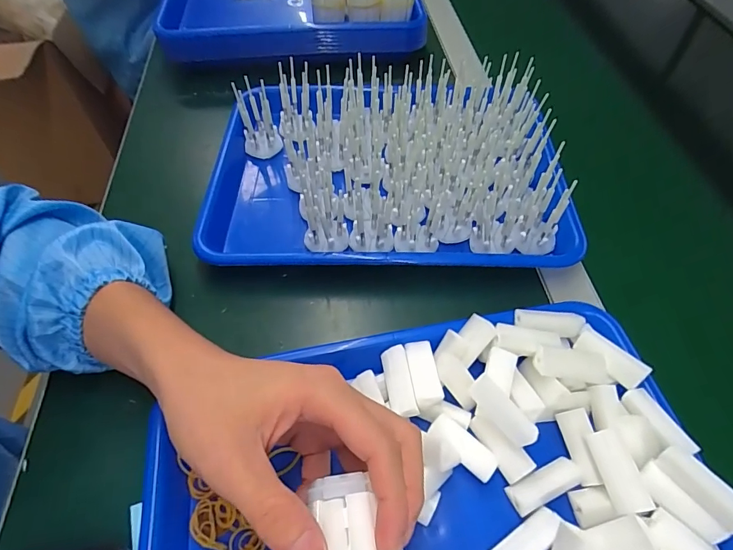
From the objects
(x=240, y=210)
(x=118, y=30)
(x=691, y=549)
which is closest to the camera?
(x=691, y=549)

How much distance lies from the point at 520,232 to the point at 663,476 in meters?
0.199

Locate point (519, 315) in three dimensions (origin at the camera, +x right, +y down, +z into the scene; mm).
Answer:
(110, 29, 310)

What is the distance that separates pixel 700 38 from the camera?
1.353 metres

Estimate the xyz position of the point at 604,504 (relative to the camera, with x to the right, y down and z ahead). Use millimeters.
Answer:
(141, 136, 254)

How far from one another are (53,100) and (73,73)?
92 millimetres

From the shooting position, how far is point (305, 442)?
0.829 ft

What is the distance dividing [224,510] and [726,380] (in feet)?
2.332

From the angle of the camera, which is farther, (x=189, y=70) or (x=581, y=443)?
(x=189, y=70)

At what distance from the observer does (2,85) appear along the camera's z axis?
108.5cm

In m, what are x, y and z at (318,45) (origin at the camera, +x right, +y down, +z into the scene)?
(-0.059, -0.284, 0.531)

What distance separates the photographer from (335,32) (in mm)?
523

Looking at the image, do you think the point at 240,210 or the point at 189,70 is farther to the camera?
the point at 189,70

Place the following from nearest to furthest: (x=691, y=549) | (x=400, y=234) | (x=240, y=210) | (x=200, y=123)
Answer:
1. (x=691, y=549)
2. (x=400, y=234)
3. (x=240, y=210)
4. (x=200, y=123)

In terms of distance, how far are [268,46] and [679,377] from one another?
2.405ft

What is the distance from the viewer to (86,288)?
27.9 centimetres

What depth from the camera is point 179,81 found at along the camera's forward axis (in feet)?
1.793

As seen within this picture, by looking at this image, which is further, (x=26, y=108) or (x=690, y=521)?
(x=26, y=108)

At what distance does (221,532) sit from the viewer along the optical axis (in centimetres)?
25.6

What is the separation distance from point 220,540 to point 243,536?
1.3 centimetres

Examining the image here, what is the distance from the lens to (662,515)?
0.799ft

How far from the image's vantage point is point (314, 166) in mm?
421

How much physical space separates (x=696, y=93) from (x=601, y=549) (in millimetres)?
1620
